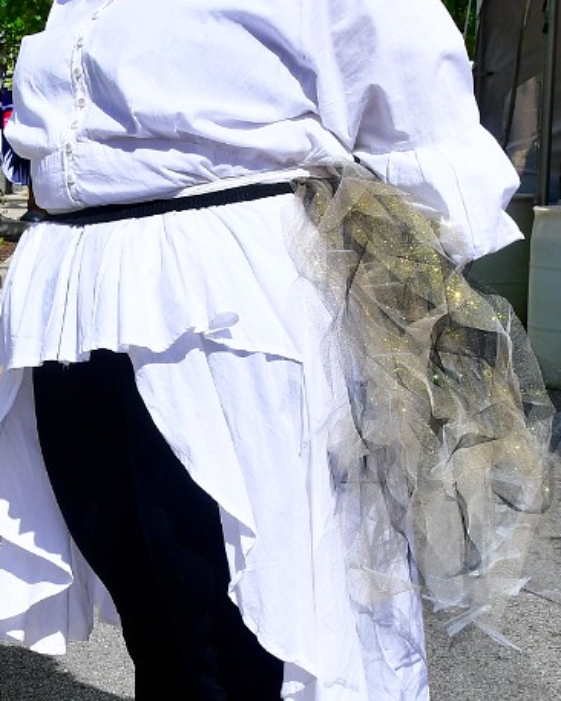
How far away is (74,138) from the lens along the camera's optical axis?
203cm

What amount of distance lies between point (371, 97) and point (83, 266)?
0.45m

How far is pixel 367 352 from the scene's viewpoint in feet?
6.41

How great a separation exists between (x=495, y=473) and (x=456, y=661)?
208 cm

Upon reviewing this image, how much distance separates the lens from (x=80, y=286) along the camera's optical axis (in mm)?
1998

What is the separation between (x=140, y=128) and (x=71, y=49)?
201mm

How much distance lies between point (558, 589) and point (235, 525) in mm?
557

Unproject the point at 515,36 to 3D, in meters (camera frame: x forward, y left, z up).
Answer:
(13.94, -2.20, 2.95)

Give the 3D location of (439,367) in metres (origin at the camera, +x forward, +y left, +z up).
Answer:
(1.99, -0.21, -0.02)

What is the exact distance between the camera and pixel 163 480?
6.42ft

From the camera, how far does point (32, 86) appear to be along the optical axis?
2.10 meters

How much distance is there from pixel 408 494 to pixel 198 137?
0.55m

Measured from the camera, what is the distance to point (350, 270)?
6.39 ft

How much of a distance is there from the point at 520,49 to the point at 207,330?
10.9 meters

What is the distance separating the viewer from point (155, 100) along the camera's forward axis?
1.92 m

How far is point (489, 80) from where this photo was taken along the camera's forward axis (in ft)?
48.8

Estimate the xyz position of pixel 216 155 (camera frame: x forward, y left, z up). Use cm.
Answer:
(195, 9, 26)

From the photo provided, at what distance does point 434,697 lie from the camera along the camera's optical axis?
3699mm
